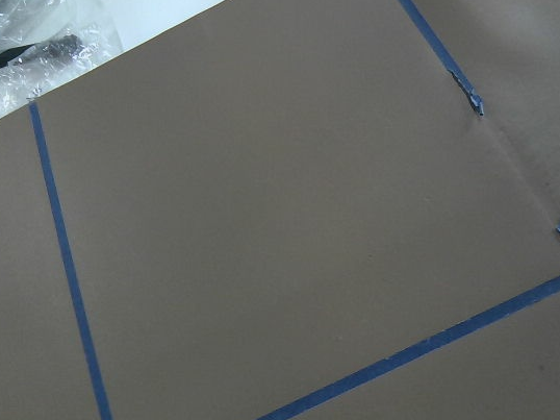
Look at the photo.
I'm trying to figure out if point (480, 77) or point (71, 222) is closer to the camera. Which?
point (480, 77)
distance point (264, 288) and point (480, 77)
No need to be exact.
around 26cm
Check: point (442, 228) nearer than 20cm to camera?
no
Quick one: depth of point (348, 291)? No need to be exact.
around 40cm
Which is at less depth: point (103, 411) or point (54, 127)?
point (103, 411)
